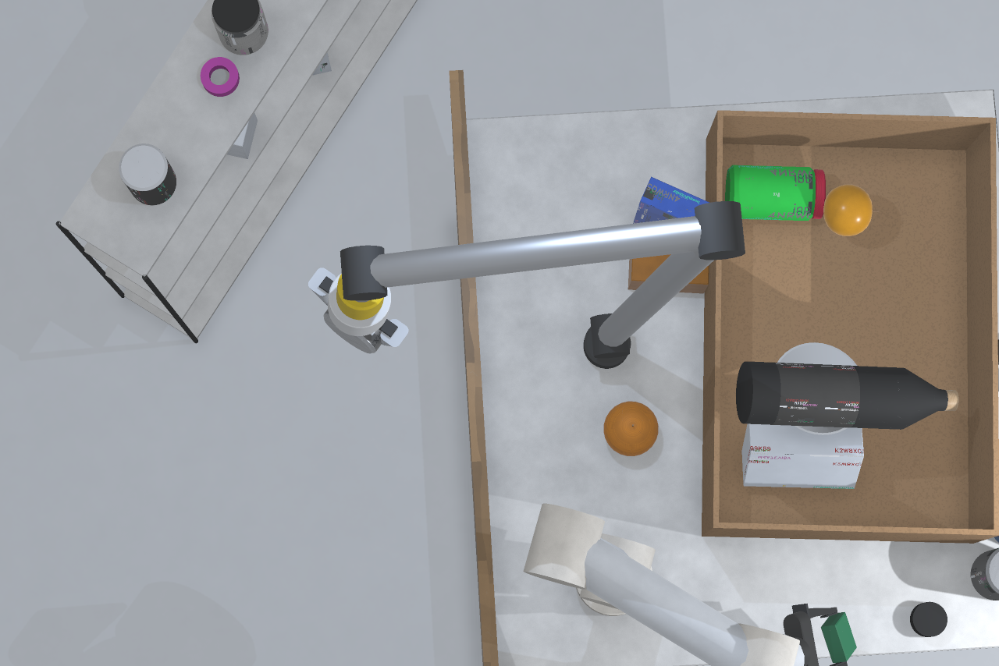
1. Find the distance between the block near (838, 637) and the camera. Report lengths in meters. Tell me briefly.
Looks like 3.21 metres.
2. Find the distance between the bottle near (836, 395) and the camera. Report lengths in meters. Tell me briefly.
Looks like 3.18 metres.
3. Find the distance between the cap near (928, 619) and the camera. Report lengths in meters. Tell me briefly.
Looks like 3.30 metres.
4. Find the distance between the box near (801, 458) and the camera. Report lengths in meters. Tell me briefly.
Looks like 3.26 metres.
5. Find the distance between the point at (788, 284) and the camera. Report lengths in meters. Tell me briefly.
Looks like 3.40 metres.
6. Find the distance between the point at (311, 305) and the camera. Report lengths in meters. Tell me briefly.
Looks like 4.18 metres.
7. How far is it from the bottle near (836, 395) over to the block near (838, 637)? Report lengths in meters. Tell me briefly.
~0.34 metres
